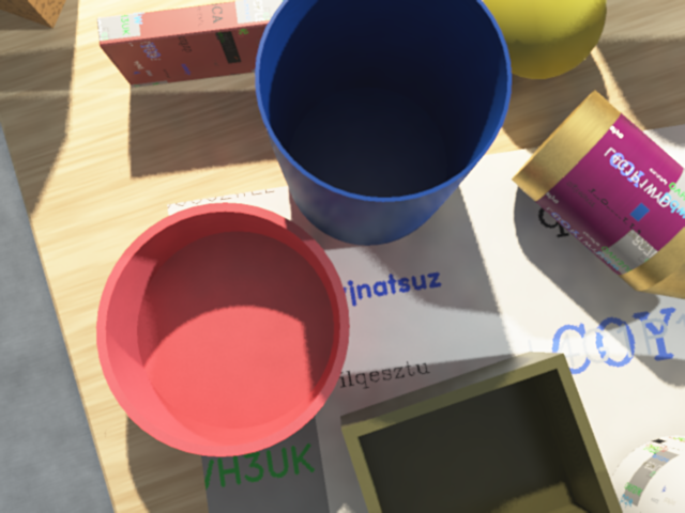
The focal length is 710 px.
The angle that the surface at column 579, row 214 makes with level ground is 63°.
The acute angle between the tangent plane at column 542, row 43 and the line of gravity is 40°.
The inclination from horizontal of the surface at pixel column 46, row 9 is 90°.
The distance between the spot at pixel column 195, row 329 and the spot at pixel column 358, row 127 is 12.5 cm.
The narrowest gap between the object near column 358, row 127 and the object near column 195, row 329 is 0.8 cm.
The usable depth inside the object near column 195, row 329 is 3.7 cm.
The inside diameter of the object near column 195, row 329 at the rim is 9.7 cm.
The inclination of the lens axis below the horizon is 83°.
